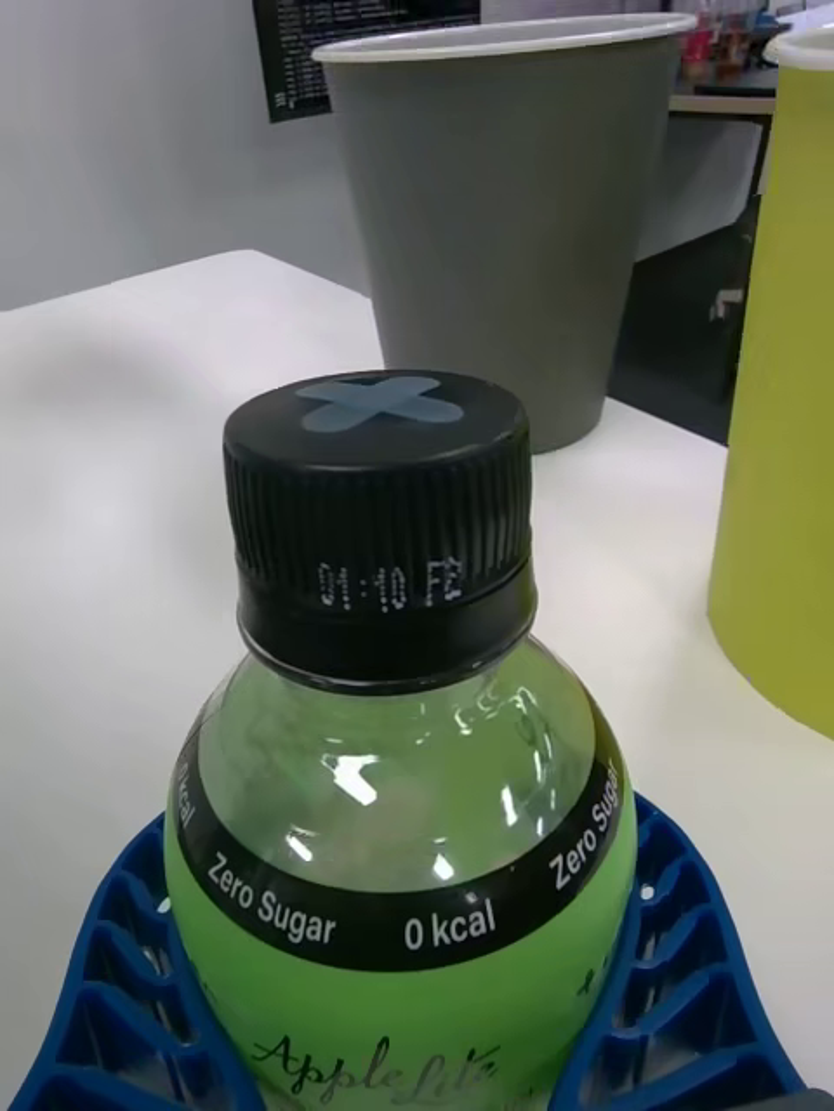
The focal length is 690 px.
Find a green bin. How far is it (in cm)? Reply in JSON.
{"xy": [789, 436], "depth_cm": 23.3}
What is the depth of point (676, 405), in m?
1.962
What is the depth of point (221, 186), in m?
1.658
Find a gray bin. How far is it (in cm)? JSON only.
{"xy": [506, 226], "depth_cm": 35.4}
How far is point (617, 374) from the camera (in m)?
2.146
